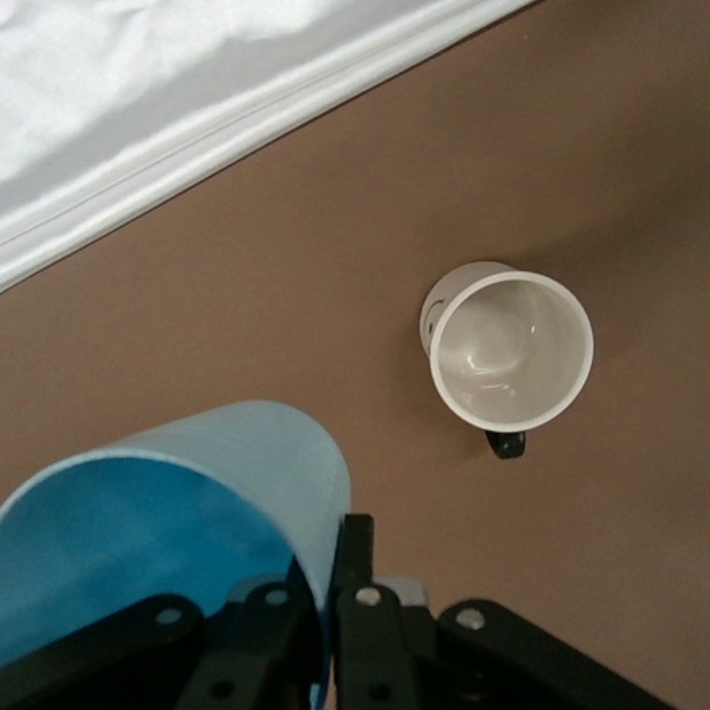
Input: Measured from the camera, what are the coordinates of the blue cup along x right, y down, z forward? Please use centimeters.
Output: (-6.4, 6.1, 17.3)
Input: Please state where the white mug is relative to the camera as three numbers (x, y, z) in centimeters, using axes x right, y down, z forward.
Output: (9.4, 1.4, 43.5)
